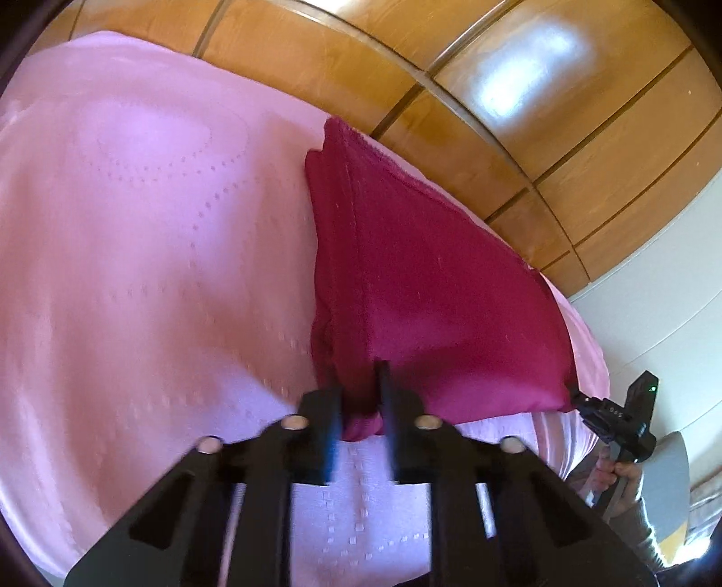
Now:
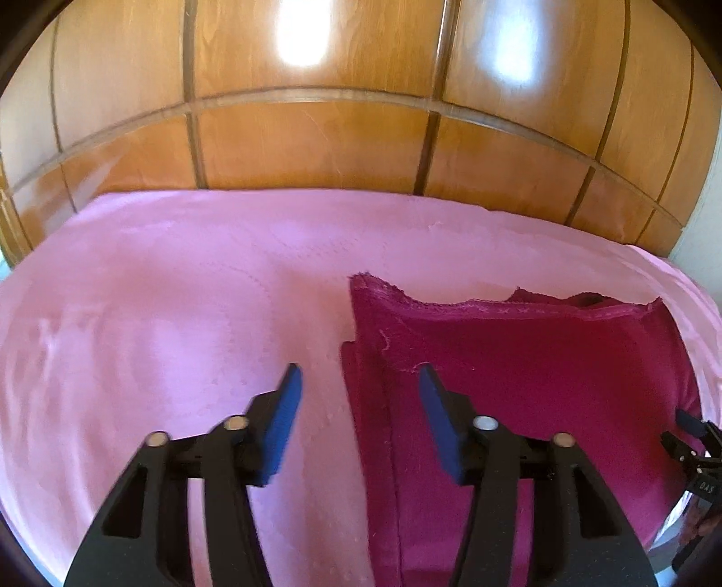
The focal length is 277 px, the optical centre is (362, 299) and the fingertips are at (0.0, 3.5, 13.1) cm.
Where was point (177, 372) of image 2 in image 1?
[146, 145]
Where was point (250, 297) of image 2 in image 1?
[231, 124]
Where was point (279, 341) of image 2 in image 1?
[251, 155]
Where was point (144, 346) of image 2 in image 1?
[118, 121]
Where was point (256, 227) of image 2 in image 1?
[243, 93]
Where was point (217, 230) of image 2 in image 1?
[208, 81]
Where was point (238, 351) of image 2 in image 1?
[212, 149]
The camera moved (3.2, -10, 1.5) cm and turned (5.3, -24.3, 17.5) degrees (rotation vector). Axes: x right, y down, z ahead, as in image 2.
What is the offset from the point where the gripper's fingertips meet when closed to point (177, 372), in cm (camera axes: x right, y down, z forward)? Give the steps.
Same point in image 1: (146, 145)
Lens distortion: too large to triangulate
Estimated depth ≈ 15.9 cm
Right of the camera ≈ -13.1 cm
Down from the camera ≈ 5.2 cm
From the fingertips = (right, down, depth) - fingertips = (-13.1, 5.2, 15.9) - (0.0, 3.5, 13.1) = (-13.1, 1.7, 2.8) cm
Between the fingers? no
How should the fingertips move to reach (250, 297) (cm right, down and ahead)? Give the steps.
Same point in image 1: (231, 124)
Lens distortion: too large to triangulate
Estimated depth ≈ 21.6 cm
Right of the camera ≈ -9.2 cm
Down from the camera ≈ -0.1 cm
From the fingertips = (right, down, depth) - fingertips = (-9.2, -0.1, 21.6) - (0.0, 3.5, 13.1) = (-9.2, -3.6, 8.5) cm
Between the fingers? no
